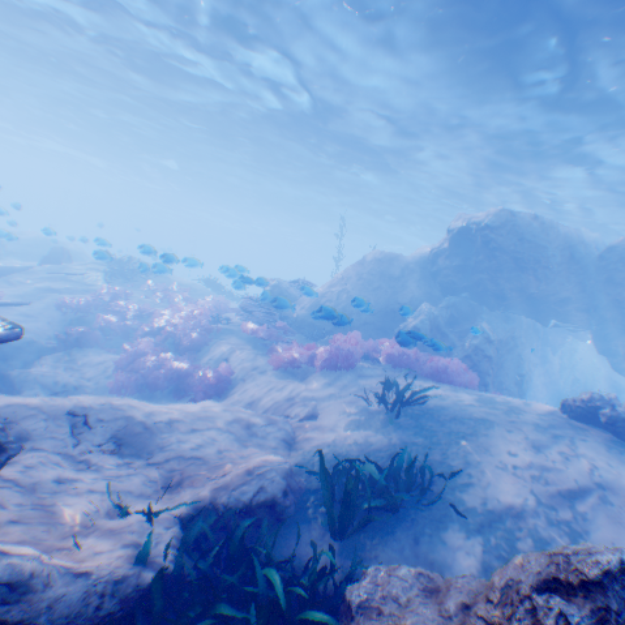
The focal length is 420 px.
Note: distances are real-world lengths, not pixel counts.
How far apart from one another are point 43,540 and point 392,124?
808 inches

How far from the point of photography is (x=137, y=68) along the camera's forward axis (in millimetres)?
22348

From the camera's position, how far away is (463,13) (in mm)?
11863

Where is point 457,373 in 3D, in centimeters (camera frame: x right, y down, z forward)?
(427, 179, 1189)

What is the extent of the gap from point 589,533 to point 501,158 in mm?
19019

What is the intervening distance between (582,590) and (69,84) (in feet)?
112

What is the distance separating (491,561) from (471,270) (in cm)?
1366

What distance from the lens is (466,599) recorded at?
3235 mm

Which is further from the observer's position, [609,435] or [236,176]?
[236,176]

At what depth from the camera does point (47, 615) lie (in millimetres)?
3342

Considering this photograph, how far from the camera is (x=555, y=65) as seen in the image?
12.8m

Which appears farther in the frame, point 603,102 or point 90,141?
point 90,141

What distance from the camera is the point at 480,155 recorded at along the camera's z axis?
2060cm

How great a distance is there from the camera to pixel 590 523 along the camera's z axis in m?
5.89

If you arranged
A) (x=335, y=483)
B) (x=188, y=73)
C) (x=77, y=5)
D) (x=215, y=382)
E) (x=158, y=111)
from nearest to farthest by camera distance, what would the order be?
(x=335, y=483), (x=215, y=382), (x=77, y=5), (x=188, y=73), (x=158, y=111)

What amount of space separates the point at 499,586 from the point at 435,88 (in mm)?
17356

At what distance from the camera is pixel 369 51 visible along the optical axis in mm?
15014

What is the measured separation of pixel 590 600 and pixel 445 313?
46.6 ft

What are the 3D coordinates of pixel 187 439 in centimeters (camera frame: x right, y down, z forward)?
(-202, 208, 714)

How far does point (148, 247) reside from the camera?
14.1 meters

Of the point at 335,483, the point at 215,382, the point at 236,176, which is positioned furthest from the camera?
the point at 236,176

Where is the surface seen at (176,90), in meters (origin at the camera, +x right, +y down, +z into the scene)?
(-7.39, -12.30, 23.71)
